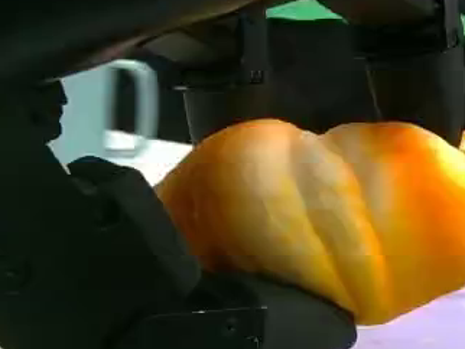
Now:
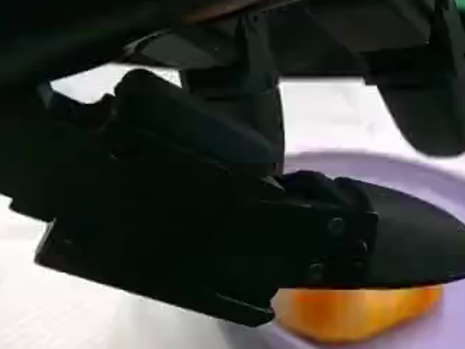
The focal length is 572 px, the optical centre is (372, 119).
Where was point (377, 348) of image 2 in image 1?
out of view
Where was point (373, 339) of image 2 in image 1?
out of view
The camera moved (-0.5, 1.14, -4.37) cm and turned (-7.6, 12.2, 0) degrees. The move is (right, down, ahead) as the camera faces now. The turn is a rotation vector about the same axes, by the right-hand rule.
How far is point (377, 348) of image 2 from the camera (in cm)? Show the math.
In image 1: out of view, so can't triangulate
Depth ≈ 25.2 cm
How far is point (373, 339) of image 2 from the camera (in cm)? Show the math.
In image 1: out of view, so can't triangulate
Depth ≈ 25.6 cm
